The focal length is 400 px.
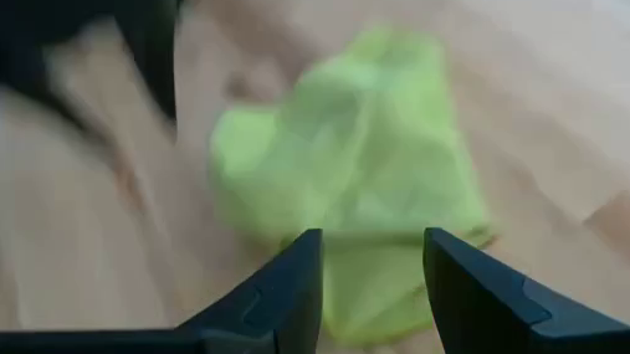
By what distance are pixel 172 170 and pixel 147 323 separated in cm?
10.9

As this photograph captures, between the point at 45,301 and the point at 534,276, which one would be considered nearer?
the point at 534,276

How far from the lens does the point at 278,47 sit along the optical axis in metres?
0.36

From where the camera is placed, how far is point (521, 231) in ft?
0.75

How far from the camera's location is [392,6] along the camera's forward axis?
35.9 centimetres

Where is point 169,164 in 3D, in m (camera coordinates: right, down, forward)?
(-0.108, -0.009, 0.308)

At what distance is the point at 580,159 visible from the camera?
9.59 inches

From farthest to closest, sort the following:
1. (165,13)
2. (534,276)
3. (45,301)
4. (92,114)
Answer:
(92,114)
(45,301)
(534,276)
(165,13)

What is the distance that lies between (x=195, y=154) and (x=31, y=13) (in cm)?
17.7

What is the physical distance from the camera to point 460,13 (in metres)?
0.34

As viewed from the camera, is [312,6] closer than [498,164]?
No

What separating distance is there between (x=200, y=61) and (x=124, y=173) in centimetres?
12.2

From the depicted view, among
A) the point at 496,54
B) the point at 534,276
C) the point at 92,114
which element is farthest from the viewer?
the point at 92,114

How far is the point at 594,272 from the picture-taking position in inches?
8.16

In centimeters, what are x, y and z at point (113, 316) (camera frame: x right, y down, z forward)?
(-12.1, 8.4, 25.0)

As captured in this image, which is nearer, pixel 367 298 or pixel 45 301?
pixel 367 298

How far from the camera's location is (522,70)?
291mm

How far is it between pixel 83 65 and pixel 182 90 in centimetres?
12.2

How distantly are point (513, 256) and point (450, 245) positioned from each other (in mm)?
156

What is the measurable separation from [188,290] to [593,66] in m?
0.32

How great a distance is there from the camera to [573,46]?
294 millimetres

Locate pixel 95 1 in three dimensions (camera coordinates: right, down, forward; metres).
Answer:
(-0.077, -0.062, 0.146)

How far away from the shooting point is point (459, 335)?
0.266 feet
